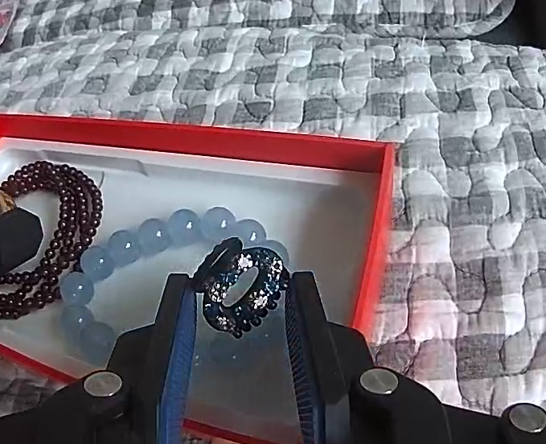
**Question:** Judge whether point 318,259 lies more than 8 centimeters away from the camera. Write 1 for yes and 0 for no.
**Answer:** 1

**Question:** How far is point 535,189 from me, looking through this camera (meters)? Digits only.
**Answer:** 0.193

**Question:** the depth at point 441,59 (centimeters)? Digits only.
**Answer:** 24.9

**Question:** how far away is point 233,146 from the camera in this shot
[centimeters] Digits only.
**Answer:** 16.7

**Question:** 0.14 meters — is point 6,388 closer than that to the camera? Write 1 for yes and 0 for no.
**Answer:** 0

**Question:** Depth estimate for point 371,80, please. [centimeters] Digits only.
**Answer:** 24.7

